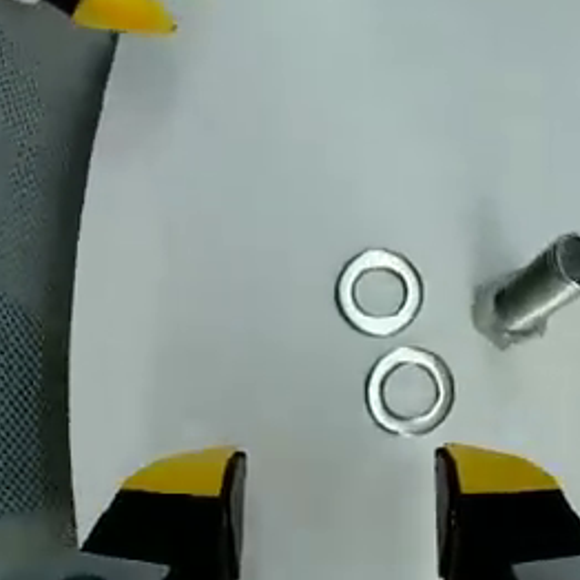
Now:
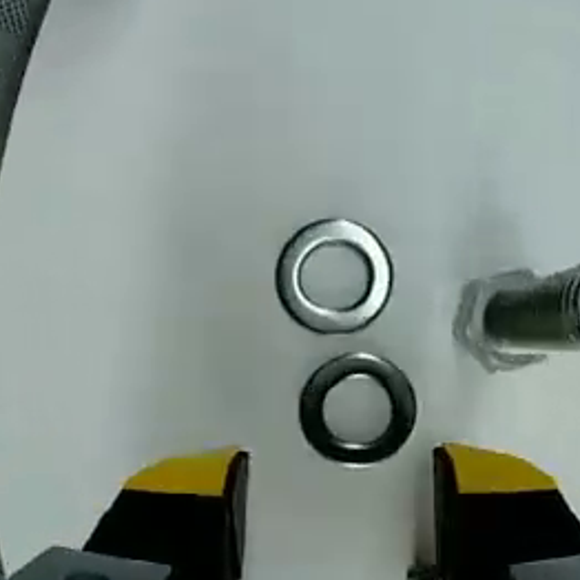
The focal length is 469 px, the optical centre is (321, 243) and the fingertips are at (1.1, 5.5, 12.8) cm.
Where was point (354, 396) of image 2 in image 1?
[406, 381]
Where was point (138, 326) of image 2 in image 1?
[220, 350]
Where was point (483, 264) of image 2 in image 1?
[491, 267]
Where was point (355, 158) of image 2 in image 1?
[381, 203]
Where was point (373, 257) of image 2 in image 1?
[405, 275]
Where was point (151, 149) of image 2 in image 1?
[216, 211]
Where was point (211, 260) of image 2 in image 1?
[271, 294]
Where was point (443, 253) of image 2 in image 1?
[460, 263]
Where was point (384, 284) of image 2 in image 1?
[416, 293]
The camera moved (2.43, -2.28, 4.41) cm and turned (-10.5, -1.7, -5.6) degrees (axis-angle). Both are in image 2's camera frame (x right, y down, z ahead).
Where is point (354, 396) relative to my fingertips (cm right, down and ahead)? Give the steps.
In image 1: (406, 381)
Lens distortion: small
Without the rotation = (406, 381) rotated by (10.5, 1.7, 5.6) degrees = (408, 300)
Disparity in y = 300 - 396 = -96 px
Pixels from centre = 300 - 243 = 57 px
Depth = (focal length × move down - pixels from centre × move ahead) / disparity = (469 × (-2.28) - 57 × 4.41) / (-96) = (-1069.32 - 251.37) / (-96) = -1320.69 / (-96) = 13.8 cm
Right of the camera ≈ 1.0 cm
Down from the camera ≈ 4.7 cm
From the fingertips = (right, down, depth) - fingertips = (1.0, 4.7, 13.8) - (1.1, 5.5, 12.8) = (-0.1, -0.8, 1.0) cm
Between the fingers? maybe
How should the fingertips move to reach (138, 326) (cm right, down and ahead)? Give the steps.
In image 1: (220, 350)
Lens distortion: too large to triangulate
Depth by eye ≈ 14.6 cm
Right of the camera ≈ -6.1 cm
Down from the camera ≈ 2.8 cm
From the fingertips = (right, down, depth) - fingertips = (-6.1, 2.8, 14.6) - (1.1, 5.5, 12.8) = (-7.2, -2.7, 1.8) cm
Between the fingers? no
